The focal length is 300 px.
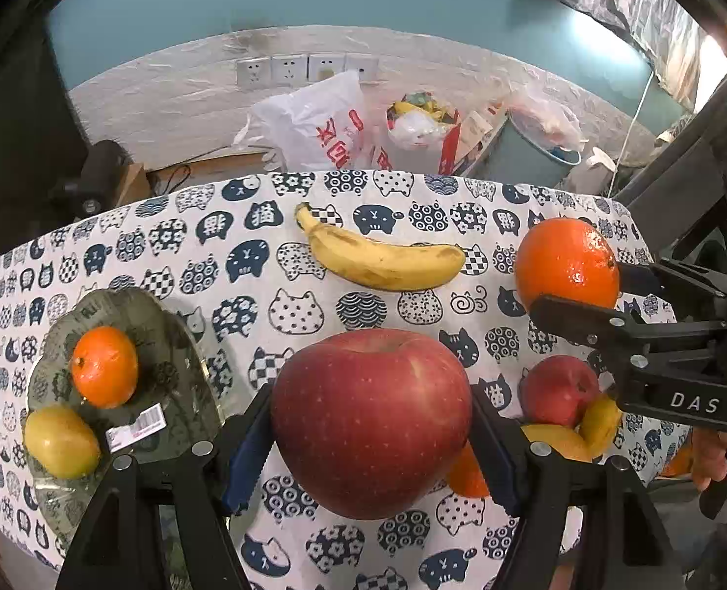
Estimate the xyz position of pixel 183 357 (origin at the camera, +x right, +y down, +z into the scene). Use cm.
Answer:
(-14.4, 4.8, 20.5)

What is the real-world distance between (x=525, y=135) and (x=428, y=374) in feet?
2.501

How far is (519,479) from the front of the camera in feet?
0.196

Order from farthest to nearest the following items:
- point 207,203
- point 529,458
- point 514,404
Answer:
point 207,203 → point 514,404 → point 529,458

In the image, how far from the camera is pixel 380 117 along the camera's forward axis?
61.9 cm

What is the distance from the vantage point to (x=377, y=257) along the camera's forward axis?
0.227 meters

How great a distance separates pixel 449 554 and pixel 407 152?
0.658m

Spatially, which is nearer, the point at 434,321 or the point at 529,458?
the point at 529,458

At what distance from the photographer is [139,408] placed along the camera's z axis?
0.185 meters

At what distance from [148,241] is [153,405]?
154 millimetres

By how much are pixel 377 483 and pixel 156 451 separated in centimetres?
20.9

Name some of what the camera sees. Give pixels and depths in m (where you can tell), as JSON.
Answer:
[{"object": "cat-print tablecloth", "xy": [323, 556], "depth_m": 0.143}, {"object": "grey bin", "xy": [533, 155], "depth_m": 0.609}, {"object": "table stand plastic bags", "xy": [318, 125], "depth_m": 0.565}, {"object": "yellow-green fruit", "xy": [61, 441]}, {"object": "glass plate", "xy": [175, 351]}, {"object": "banana", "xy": [381, 258], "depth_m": 0.227}]

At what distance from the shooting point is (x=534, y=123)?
1.879ft

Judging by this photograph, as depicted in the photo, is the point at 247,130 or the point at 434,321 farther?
the point at 247,130

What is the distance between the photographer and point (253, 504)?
6.11 inches

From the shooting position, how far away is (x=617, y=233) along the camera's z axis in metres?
0.345

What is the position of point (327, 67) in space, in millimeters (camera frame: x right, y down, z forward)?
(-89, -549, 569)

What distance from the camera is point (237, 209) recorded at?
0.252 metres
